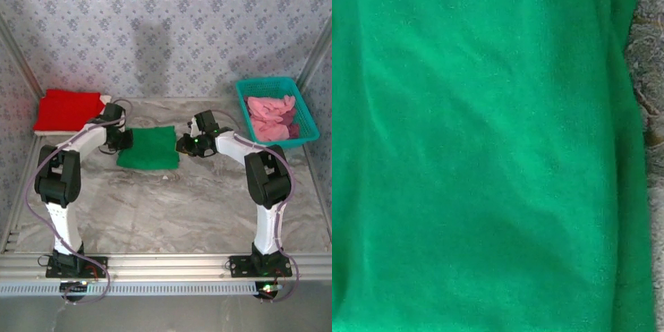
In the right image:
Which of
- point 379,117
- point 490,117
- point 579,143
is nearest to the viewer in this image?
point 579,143

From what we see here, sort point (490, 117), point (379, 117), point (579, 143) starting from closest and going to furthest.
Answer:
1. point (579, 143)
2. point (490, 117)
3. point (379, 117)

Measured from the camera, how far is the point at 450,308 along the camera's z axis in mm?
151

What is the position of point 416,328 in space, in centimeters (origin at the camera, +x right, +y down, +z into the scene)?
(-2.9, 5.9, 15.7)

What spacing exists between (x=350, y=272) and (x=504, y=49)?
4.25 inches

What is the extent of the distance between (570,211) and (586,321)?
1.31 inches

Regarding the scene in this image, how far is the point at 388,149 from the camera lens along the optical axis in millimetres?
172

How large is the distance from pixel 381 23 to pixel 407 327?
11.2 cm

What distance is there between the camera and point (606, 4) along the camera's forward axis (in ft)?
0.41

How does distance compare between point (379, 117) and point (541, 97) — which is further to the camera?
point (379, 117)

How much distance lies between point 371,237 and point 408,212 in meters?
0.02

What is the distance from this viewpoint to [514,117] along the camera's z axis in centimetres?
14.0

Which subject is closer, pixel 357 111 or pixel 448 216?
pixel 448 216

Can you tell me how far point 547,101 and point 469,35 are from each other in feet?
0.13

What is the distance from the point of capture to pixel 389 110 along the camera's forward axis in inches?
6.72

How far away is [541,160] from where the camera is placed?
13.4 cm

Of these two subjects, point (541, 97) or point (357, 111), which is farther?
point (357, 111)

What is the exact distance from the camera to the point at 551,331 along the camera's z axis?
134 millimetres

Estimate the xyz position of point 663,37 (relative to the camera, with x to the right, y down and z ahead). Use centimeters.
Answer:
(4.7, -3.7, 12.7)

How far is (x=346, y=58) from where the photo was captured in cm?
18.7

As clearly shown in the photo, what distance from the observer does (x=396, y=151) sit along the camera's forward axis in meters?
0.17

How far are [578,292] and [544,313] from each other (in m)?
0.01

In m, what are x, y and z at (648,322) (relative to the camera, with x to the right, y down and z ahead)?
(0.045, 0.047, 0.129)
